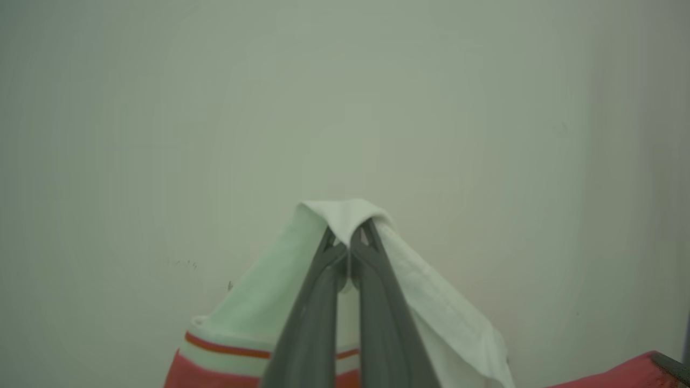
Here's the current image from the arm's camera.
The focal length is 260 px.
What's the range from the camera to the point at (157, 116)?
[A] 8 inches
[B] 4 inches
A
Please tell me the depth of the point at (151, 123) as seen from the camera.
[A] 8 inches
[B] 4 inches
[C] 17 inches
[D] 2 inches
A
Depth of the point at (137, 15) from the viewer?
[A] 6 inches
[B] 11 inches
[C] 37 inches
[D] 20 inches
B
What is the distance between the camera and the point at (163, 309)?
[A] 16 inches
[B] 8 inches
B
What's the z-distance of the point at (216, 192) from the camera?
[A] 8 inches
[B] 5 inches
A
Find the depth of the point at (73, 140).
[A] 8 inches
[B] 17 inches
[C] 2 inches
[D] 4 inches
A
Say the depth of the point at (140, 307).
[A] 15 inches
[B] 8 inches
B
